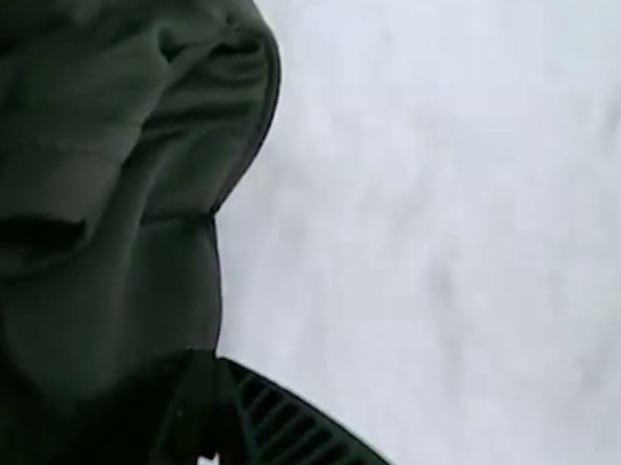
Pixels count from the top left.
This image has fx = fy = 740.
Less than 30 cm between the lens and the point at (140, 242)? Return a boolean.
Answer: True
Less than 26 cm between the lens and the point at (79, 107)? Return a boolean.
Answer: True
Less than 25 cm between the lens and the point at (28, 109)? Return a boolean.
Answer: True
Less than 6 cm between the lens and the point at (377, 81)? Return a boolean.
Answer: False
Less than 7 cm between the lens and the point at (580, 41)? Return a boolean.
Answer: False
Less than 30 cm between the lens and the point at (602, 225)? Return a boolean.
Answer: True
